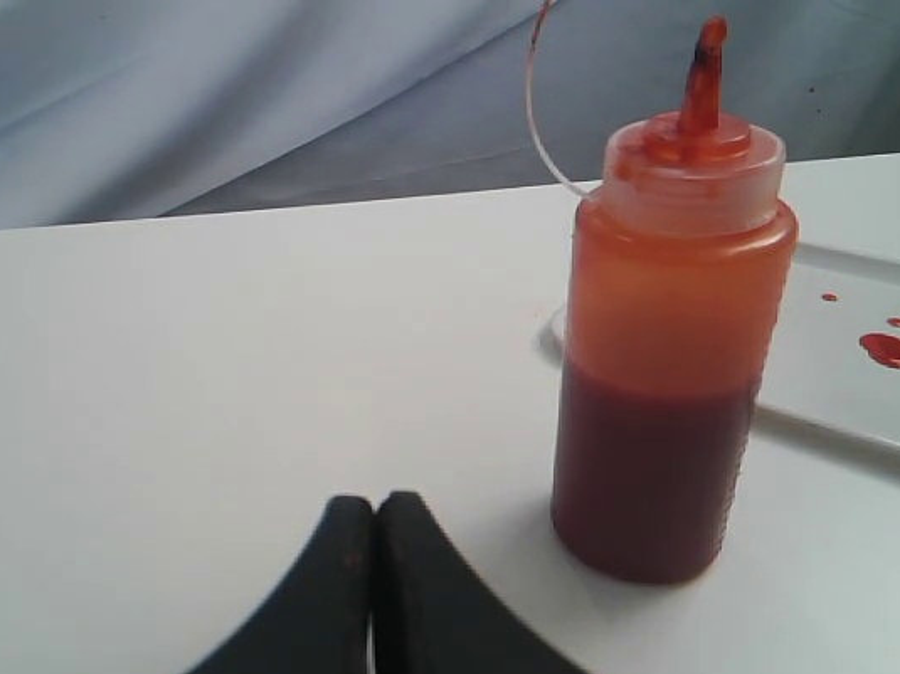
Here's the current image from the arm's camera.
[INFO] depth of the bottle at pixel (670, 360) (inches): 11.3
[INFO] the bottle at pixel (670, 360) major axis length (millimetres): 194
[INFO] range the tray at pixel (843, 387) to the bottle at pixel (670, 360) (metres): 0.225
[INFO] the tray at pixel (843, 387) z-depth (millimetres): 451
